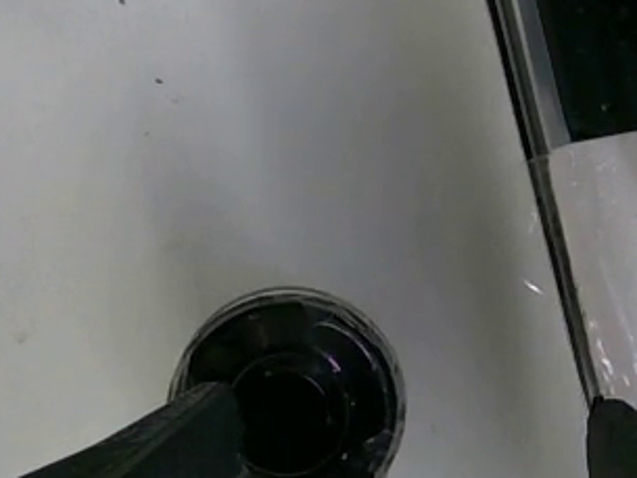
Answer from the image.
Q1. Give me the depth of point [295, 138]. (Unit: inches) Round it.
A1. 13 inches.

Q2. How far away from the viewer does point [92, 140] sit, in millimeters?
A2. 316 millimeters.

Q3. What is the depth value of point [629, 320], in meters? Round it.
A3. 0.31 meters.

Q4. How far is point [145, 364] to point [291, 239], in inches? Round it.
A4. 3 inches.

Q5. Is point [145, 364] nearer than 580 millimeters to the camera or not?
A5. Yes.

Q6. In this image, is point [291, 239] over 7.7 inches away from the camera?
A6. Yes.

